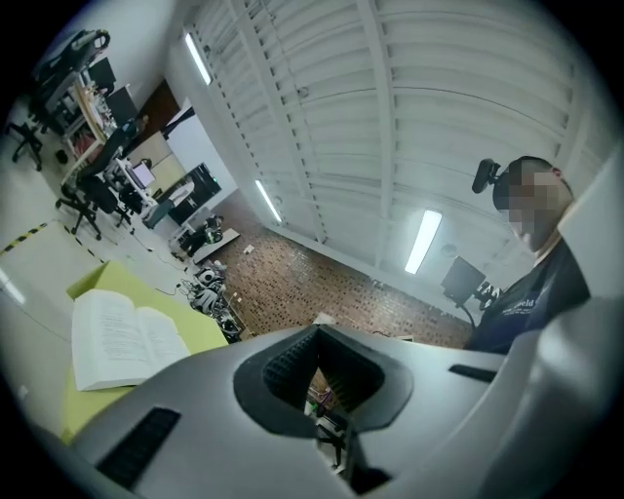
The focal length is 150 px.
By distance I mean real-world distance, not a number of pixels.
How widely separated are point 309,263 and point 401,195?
7.840ft

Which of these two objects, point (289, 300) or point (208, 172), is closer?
point (289, 300)

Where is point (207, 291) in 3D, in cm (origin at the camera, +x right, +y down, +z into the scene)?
(-179.0, 71.4, 208.0)

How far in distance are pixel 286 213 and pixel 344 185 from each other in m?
2.341

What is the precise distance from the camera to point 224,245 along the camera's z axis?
473.8cm

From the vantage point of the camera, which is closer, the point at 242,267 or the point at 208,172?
the point at 242,267

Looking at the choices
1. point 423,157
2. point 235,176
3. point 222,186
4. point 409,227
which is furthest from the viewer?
point 222,186

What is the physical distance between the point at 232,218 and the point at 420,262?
671.1cm

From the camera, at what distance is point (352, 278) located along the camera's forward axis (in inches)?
115.47

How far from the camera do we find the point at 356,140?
1.541 metres

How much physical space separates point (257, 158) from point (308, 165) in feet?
4.980

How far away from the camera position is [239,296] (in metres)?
3.328

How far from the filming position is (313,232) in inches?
155.65

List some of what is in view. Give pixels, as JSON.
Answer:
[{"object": "white ribbed ceiling", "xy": [439, 89]}]

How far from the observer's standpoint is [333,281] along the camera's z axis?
118.34 inches

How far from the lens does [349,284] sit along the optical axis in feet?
9.436

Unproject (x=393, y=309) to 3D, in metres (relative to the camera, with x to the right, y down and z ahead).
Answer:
(1.386, 1.075, 2.333)

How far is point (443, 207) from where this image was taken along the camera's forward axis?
56.68 inches
